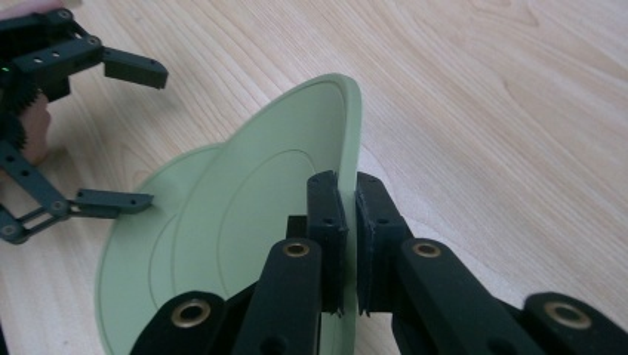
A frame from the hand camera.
**Question:** which one closer to camera, pixel (523,259) or pixel (368,104)?
**Answer:** pixel (523,259)

**Question:** Please determine whether pixel (411,99) is closer to the camera than pixel (513,213). Yes or no?
**Answer:** no

**Question:** Depth of pixel (489,207) from the viewer? Measure in inches. Just the number.
**Answer:** 7.2

**Question:** Camera-to-pixel (535,119) range? Measure in inches. Just the number.
**Answer:** 7.7

**Question:** I need the actual distance from pixel (535,119) to pixel (513,213), not the on-screen one. Measure in inches. Just the number.
**Answer:** 2.5

**Question:** How much is the distance from pixel (368,104) to pixel (19,95)? Measure in inches. Just the number.
**Answer:** 8.2

